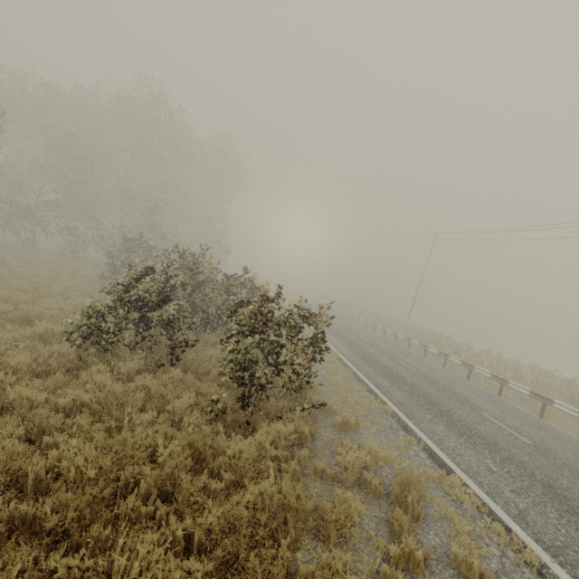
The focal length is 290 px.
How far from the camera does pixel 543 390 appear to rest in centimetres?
1619

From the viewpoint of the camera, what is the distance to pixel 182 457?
4.19 metres

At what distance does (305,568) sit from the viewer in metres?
3.23

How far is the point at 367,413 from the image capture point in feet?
26.2

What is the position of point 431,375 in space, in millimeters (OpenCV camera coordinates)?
(6814, 4131, 13844)

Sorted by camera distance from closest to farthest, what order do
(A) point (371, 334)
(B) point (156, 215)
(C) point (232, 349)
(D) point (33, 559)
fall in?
1. (D) point (33, 559)
2. (C) point (232, 349)
3. (A) point (371, 334)
4. (B) point (156, 215)

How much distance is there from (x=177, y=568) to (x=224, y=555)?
51 centimetres

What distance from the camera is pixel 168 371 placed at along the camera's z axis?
7.46 metres

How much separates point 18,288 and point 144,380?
990cm

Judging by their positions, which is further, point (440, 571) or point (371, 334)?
point (371, 334)

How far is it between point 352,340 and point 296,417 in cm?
1313

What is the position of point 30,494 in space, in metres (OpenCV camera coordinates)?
(-3.21, 2.54, 3.58)

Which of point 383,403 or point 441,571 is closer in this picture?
point 441,571

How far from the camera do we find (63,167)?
22375 millimetres

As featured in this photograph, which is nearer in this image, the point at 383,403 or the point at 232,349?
the point at 232,349

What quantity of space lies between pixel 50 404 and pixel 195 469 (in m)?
3.00

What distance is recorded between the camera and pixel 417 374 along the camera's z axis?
1345 centimetres

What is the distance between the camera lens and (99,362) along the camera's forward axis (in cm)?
708

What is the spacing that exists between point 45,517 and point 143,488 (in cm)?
100

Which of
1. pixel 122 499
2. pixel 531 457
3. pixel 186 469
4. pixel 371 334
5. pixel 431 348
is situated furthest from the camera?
pixel 371 334

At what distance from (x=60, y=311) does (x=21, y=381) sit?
5510mm

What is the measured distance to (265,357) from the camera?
22.1ft

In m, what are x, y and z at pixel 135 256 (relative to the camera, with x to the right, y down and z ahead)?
(-9.61, -2.06, 18.03)
